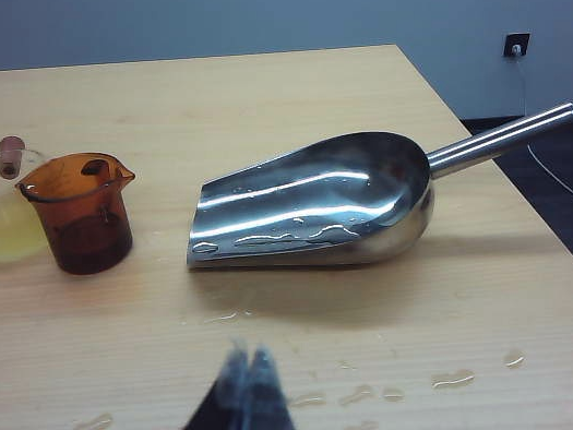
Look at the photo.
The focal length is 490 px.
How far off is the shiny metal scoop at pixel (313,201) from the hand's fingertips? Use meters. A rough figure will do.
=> about 0.26m
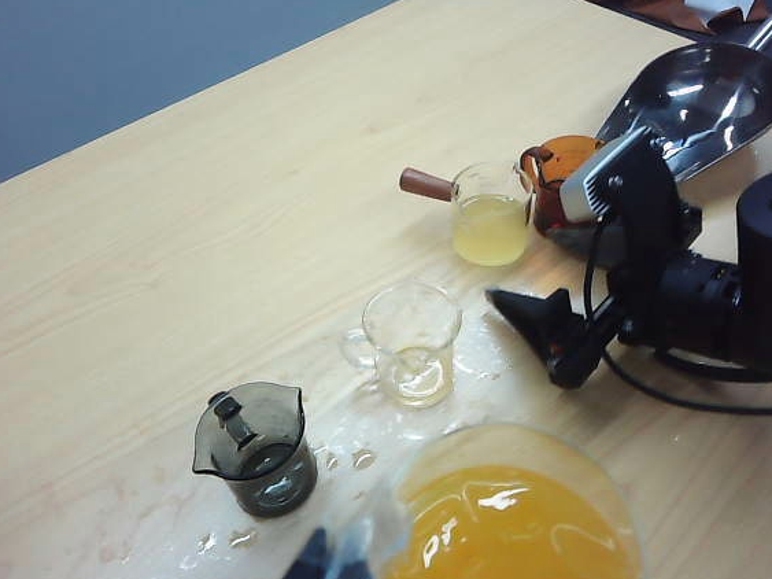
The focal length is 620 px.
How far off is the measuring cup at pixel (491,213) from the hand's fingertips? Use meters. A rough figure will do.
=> about 0.39m
